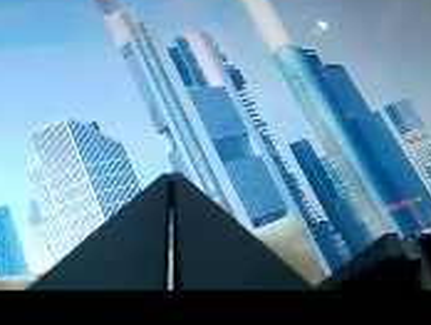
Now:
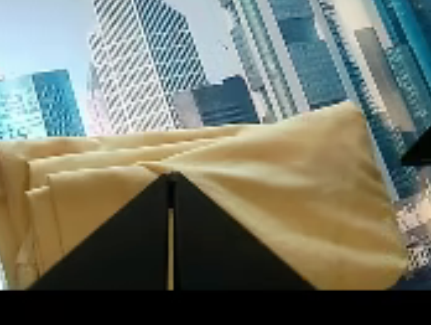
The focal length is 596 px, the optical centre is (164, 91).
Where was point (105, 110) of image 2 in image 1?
[47, 243]
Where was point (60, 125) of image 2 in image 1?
[3, 261]
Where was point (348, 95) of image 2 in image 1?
[287, 206]
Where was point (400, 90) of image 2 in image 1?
[339, 198]
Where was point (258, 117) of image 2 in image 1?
hidden
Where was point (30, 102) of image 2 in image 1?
out of view
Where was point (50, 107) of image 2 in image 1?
out of view
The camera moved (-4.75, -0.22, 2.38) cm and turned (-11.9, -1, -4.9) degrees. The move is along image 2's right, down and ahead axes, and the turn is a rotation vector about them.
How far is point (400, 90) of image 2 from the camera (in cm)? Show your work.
Match in image 1: (339, 198)
Lens distortion: small
Corrected for the turn = (339, 198) rotated by (11.9, 1, 4.9) degrees = (343, 88)
Shift in x = 343 - 400 = -57 px
Pixels from centre = 343 - 164 = 179 px
Depth = (focal length · move right - pixels from centre · move ahead) / shift = (596 · (-4.75) - 179 · 2.38) / (-57) = (-2831 - 426.02) / (-57) = -3257.02 / (-57) = 57.1 cm
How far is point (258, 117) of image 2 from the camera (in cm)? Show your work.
Match in image 1: hidden, so can't triangulate
Depth ≈ 52.5 cm
